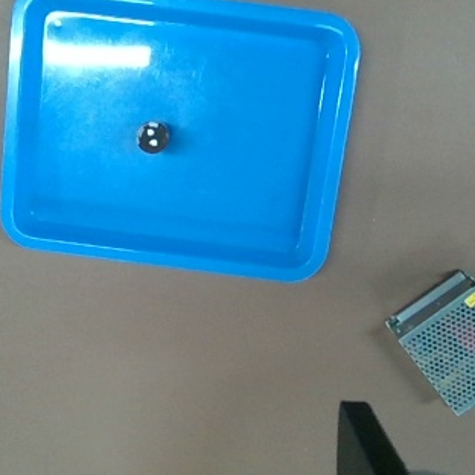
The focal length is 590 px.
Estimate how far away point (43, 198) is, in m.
0.620
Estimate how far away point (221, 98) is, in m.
0.598
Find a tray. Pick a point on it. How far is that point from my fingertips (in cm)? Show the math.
Where the fingertips would meet: pixel (164, 433), depth ≈ 16.4 cm
Tray: pixel (166, 253), depth ≈ 60.4 cm
Ahead = object depth − fingertip depth = 60.4 − 16.4 = 44.0 cm
Right of the fingertips ≈ -2.5 cm
Down from the fingertips ≈ -1.8 cm
Total distance = √(ahead² + right² + down²) = √(44.0² + (-2.5)² + (-1.8)²) = 44.1 cm
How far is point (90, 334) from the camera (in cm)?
64.8
